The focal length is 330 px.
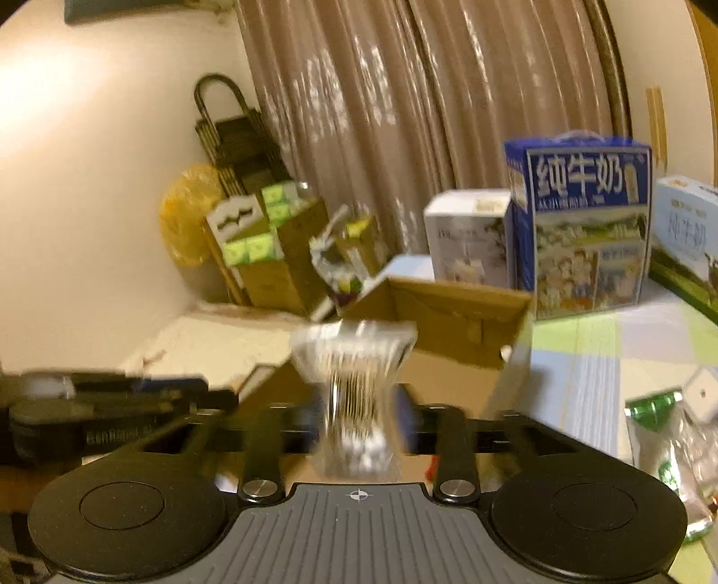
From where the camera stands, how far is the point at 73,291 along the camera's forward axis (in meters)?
1.072

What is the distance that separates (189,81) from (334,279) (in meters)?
1.407

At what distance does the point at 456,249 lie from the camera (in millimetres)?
512

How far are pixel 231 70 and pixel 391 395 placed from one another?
218.8 cm

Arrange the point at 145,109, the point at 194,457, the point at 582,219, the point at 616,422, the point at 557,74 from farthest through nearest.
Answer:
1. the point at 145,109
2. the point at 557,74
3. the point at 582,219
4. the point at 616,422
5. the point at 194,457

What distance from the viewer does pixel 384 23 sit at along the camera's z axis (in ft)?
3.668

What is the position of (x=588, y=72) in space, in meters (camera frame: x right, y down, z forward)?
(0.876, -0.913, 0.806)

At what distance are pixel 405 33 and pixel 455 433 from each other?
5.221ft

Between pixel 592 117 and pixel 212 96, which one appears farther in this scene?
pixel 212 96

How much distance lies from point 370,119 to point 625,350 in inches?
59.60

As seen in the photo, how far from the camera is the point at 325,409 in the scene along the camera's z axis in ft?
0.374

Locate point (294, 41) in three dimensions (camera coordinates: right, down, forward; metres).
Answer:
(-0.351, -1.446, 1.346)

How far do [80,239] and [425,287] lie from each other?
148.4 centimetres

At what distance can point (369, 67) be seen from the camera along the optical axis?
128.3 centimetres

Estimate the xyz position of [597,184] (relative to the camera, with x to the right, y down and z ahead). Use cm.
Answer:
(32.9, -17.4, 35.4)

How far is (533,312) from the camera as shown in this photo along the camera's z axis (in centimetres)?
34.5

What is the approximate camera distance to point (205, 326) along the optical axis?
1401 mm

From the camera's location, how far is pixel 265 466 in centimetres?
6.4

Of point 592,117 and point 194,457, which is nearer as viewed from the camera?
point 194,457

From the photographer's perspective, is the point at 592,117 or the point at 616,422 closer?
the point at 616,422

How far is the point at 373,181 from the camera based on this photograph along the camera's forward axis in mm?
1668

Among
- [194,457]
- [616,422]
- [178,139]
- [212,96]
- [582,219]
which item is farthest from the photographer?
[212,96]

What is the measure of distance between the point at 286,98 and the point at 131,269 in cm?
124.7
